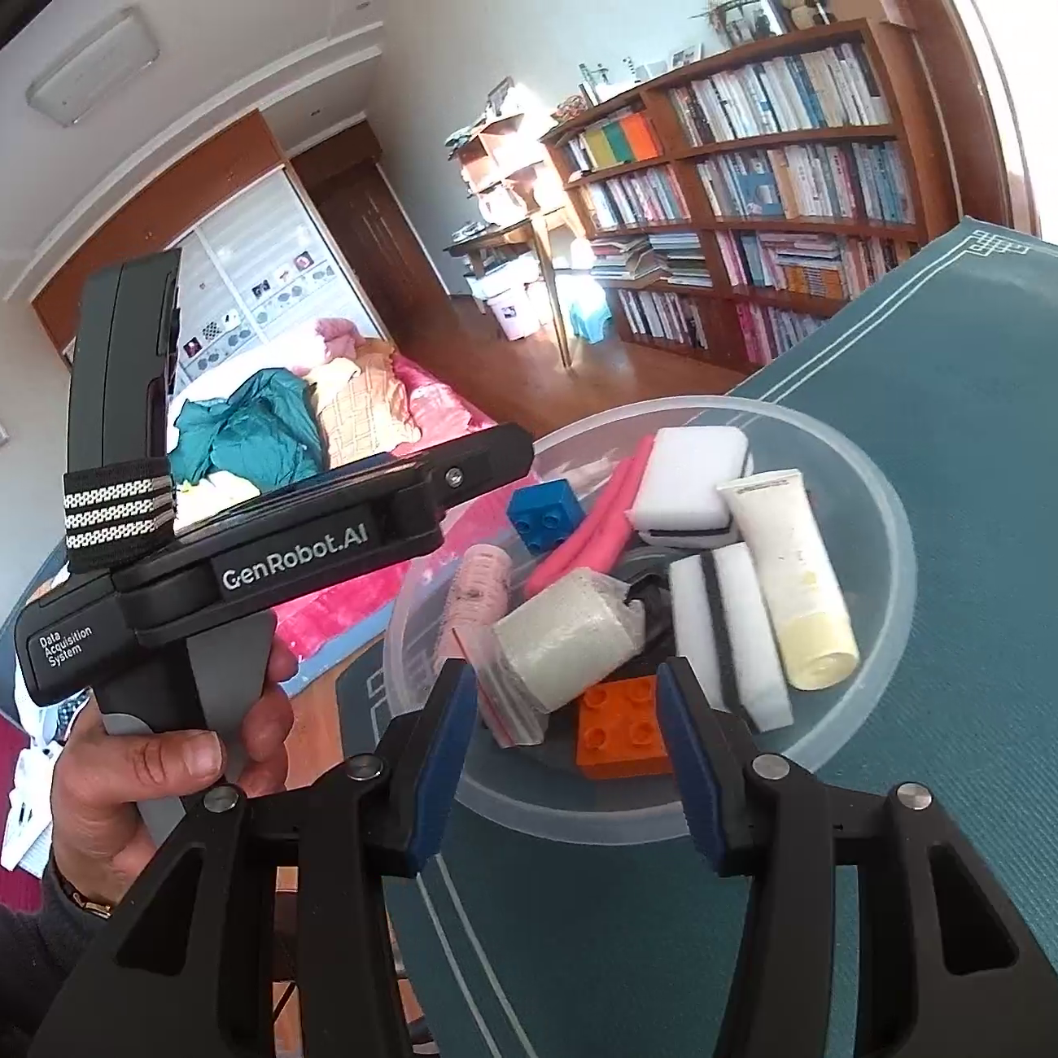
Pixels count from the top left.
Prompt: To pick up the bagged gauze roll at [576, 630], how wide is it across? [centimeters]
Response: Best guess: 4.4 cm.

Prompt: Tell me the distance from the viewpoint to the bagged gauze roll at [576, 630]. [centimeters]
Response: Roughly 16.0 cm from the viewpoint.

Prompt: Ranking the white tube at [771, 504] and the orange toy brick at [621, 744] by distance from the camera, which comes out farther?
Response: The white tube lies farther out.

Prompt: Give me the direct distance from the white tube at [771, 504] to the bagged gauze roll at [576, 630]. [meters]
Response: They're about 0.088 m apart.

